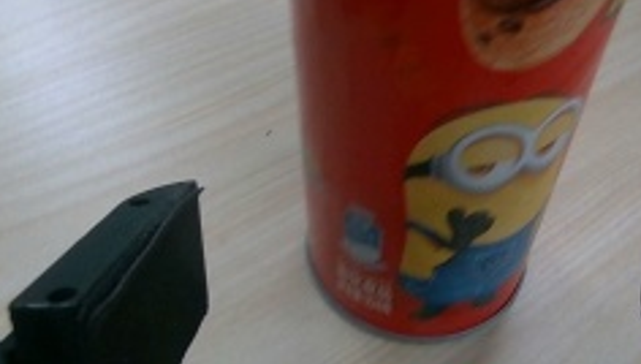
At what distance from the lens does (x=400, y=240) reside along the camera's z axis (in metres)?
0.135

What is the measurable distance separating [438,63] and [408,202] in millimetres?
36

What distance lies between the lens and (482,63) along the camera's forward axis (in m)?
0.096

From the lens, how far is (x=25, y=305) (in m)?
0.064

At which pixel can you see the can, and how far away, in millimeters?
(441, 77), 99 millimeters

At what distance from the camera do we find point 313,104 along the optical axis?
124mm

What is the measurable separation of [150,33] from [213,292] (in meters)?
0.142

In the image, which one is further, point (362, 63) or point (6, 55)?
point (6, 55)

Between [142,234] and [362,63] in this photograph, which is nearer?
[142,234]

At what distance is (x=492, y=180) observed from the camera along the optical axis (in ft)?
0.385

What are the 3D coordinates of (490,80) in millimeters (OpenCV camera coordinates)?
(29, -17, 98)

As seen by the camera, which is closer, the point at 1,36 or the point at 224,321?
the point at 224,321

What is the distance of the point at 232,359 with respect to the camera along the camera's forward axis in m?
0.167

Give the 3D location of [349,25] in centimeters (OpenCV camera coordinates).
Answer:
(0.5, -2.7, 10.0)

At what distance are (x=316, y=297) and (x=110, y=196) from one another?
0.267 ft

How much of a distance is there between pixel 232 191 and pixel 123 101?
0.067m

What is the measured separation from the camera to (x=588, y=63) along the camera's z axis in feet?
0.337

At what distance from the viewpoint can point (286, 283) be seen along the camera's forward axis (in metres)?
0.183
